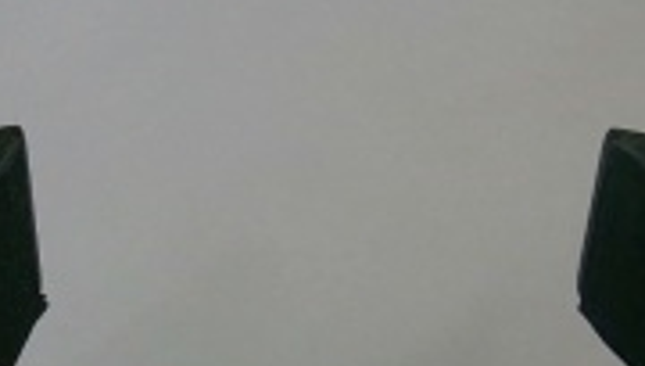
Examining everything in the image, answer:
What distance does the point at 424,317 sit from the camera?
18.9 cm

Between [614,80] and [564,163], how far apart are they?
0.145 feet

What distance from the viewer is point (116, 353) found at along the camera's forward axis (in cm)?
18.1

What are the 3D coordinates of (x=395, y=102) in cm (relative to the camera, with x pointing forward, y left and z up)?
(24.8, -2.2, 2.5)

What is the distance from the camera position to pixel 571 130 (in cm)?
23.7

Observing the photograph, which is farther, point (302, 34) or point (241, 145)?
point (302, 34)

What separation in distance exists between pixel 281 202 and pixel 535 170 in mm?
72

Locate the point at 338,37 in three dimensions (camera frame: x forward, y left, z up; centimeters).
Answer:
(27.3, -0.5, 5.0)

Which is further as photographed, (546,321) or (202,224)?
(202,224)

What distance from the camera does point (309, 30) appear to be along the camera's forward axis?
10.88 inches

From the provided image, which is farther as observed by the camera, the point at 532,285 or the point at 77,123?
the point at 77,123

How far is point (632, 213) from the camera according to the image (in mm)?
97

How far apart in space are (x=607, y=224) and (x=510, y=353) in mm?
88

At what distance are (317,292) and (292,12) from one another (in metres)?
0.128

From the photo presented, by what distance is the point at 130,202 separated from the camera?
0.710ft

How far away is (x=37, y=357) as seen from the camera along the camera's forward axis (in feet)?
0.591

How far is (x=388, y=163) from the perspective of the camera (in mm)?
227

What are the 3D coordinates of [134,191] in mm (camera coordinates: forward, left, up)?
(220, 54, -3)

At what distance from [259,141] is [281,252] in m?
0.044

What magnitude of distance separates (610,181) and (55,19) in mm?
236

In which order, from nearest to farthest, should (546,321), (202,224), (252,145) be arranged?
1. (546,321)
2. (202,224)
3. (252,145)

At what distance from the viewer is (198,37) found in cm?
27.4

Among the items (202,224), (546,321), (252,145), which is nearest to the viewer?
(546,321)
